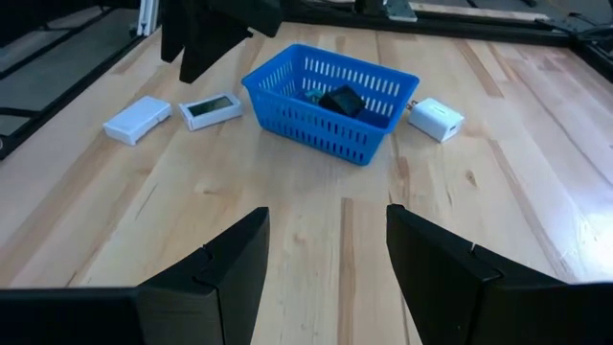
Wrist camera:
Give me the range from the camera to pixel (x=555, y=255). I need it in mm.

The depth is 249 mm.

Find which of pixel (x=232, y=117) and pixel (x=184, y=164) lies farther from the camera.

It would be pixel (x=232, y=117).

whats closer to the camera pixel (x=484, y=195) or pixel (x=202, y=277)

Pretty sure it's pixel (x=202, y=277).

Distance between pixel (x=202, y=277) and pixel (x=555, y=255) please
I need it in mm.

About 295 mm apart.

What distance separates pixel (x=469, y=269) from the camera, in mm?

63 mm.

Please compute the straight-line distance between pixel (x=469, y=269) and pixel (x=406, y=316). I need it in mm.

Just about 172 mm.

Give the depth of pixel (x=406, y=316) relative to the camera. I need it in mm.

That's 211 mm.

